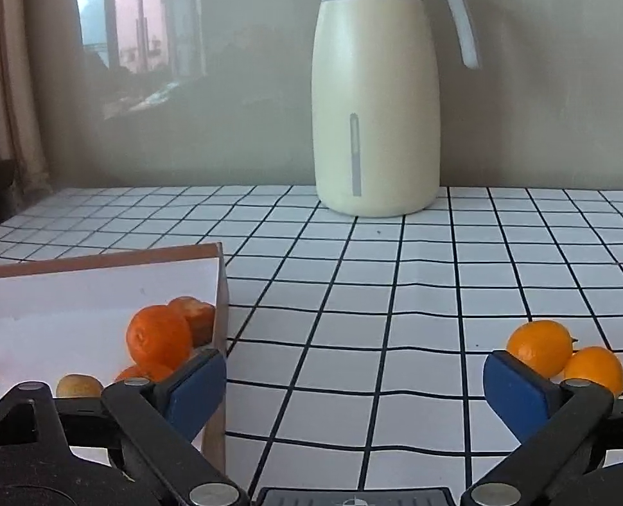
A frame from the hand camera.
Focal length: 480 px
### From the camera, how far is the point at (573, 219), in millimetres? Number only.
430

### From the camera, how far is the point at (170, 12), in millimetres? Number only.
568

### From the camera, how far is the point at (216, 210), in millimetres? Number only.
527

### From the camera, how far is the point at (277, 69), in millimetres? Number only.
569

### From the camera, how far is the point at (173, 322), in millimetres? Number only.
261

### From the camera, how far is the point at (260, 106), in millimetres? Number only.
593

